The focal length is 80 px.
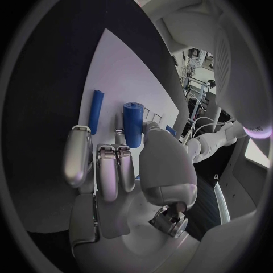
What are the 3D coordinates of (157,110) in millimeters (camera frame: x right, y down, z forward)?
(65, -58, 209)

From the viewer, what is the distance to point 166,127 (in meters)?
0.281

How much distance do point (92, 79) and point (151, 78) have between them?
120 millimetres

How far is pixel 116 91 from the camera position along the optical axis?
4.39 inches

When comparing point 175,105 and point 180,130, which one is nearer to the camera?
point 175,105

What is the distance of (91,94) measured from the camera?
0.089m

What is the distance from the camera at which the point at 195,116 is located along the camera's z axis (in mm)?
1191

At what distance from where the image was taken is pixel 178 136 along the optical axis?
0.544 meters

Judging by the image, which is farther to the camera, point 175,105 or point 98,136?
point 175,105

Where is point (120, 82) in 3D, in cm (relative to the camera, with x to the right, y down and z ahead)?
(-2.3, -6.8, 11.0)

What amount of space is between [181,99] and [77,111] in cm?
39.3

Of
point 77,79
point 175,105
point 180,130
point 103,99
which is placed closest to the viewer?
point 77,79

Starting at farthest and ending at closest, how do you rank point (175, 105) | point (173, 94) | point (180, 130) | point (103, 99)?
point (180, 130) → point (175, 105) → point (173, 94) → point (103, 99)

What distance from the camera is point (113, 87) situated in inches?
4.16

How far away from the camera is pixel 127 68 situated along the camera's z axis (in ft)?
0.348

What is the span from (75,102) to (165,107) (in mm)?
235

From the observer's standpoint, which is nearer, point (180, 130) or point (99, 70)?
point (99, 70)

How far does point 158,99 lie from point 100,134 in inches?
6.39

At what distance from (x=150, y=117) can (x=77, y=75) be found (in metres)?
0.156

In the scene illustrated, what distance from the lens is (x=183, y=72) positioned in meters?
1.576

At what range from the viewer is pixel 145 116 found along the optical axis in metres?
0.168

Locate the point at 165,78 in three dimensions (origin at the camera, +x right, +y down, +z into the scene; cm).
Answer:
(8.6, -12.8, 18.1)

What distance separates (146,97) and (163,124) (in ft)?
0.411
